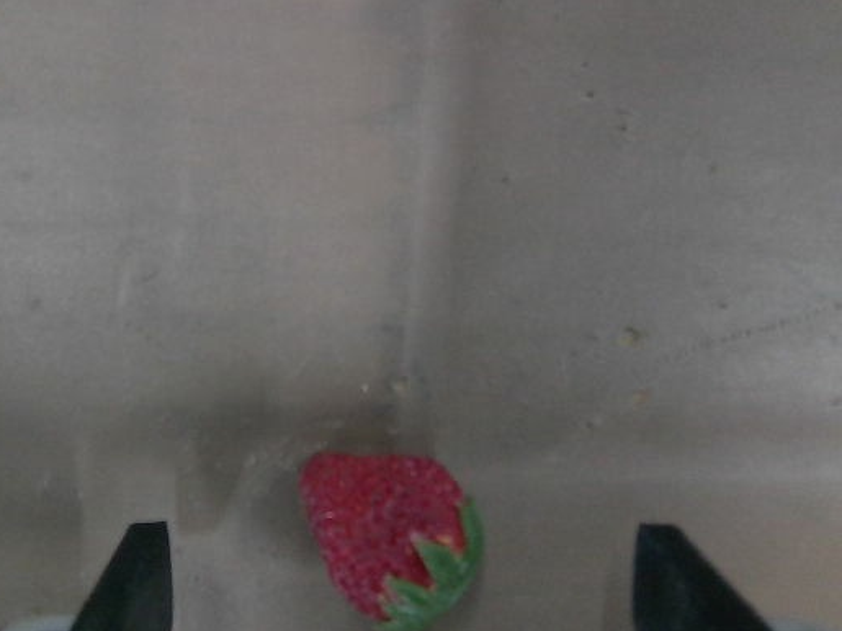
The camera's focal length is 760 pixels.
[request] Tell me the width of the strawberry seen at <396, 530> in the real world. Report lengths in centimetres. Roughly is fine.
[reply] about 4cm
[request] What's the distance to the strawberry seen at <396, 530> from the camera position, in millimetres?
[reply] about 142mm
